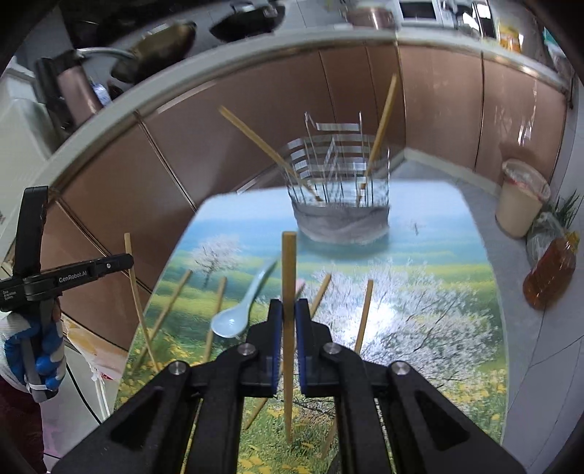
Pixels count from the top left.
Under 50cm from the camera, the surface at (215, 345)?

Yes.

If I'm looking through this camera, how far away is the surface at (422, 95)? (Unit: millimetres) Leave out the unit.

799

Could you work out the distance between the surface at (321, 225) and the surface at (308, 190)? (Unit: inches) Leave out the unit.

2.1

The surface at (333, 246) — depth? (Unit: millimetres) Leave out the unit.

348

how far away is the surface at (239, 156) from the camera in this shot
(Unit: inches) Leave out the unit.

22.0

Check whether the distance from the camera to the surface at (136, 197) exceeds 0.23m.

Yes.

